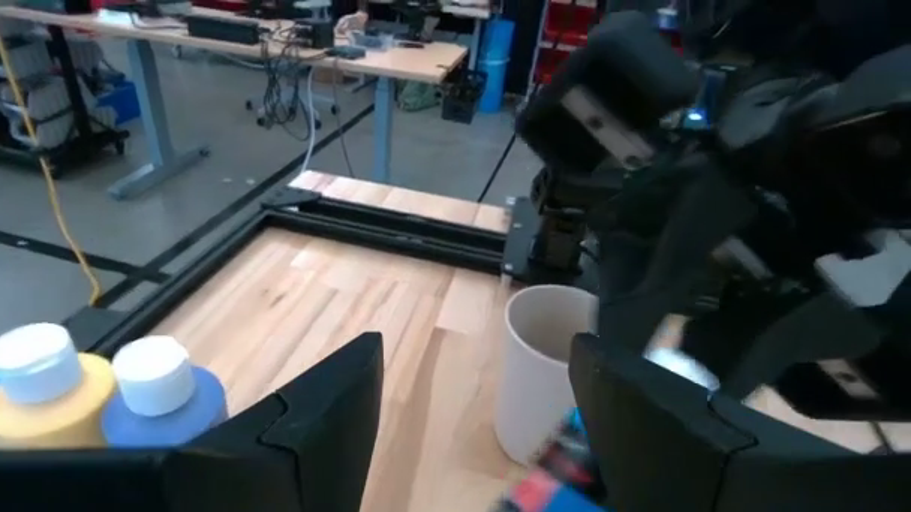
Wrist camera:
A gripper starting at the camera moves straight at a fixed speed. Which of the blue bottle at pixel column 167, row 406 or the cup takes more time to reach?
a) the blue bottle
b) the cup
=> b)
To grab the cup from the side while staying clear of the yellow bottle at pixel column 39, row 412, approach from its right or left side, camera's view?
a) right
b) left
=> a)
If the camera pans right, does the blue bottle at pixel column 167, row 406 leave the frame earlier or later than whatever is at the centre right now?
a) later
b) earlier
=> b)
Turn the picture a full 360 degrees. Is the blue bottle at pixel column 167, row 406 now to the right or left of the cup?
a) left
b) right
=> a)
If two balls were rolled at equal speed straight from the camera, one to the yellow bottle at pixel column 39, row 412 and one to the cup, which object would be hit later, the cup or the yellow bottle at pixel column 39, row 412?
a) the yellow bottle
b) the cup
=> b)
